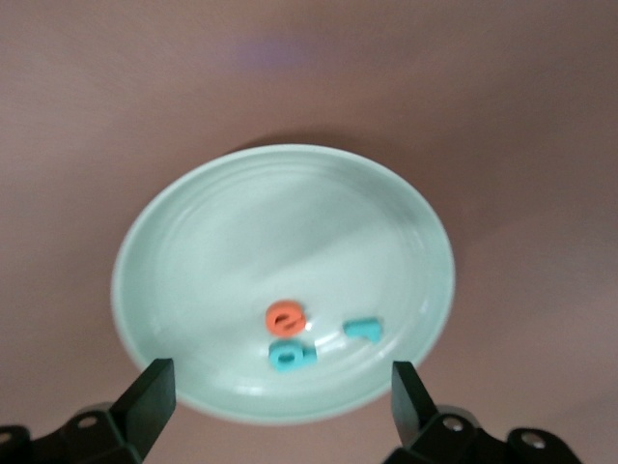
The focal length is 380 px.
The TCP, moving up or down in the tool frame to center on the plate located at (194, 242), needs to go 48 mm up.
